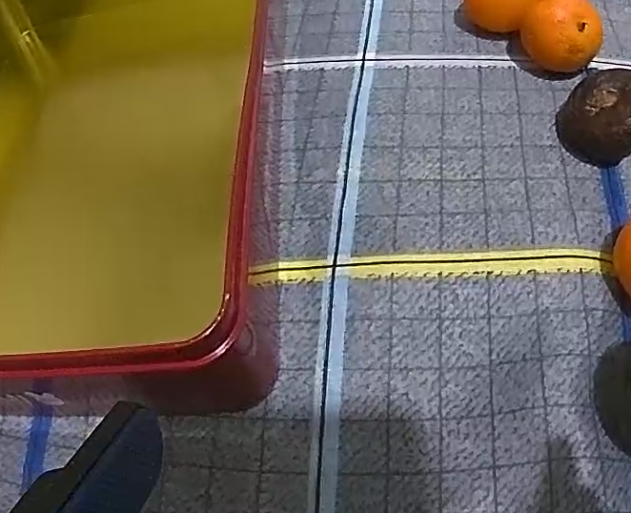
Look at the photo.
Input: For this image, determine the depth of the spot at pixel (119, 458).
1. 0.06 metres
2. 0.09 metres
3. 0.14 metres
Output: 2
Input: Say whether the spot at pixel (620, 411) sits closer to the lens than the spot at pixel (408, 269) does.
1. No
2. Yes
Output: 2
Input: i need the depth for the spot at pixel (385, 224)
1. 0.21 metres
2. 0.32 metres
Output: 1
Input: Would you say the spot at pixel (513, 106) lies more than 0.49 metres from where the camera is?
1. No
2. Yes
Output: 1
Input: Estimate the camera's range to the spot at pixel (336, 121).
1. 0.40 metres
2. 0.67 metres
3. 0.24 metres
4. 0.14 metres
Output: 3
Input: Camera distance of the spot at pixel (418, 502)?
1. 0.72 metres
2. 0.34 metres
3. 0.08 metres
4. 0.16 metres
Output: 4
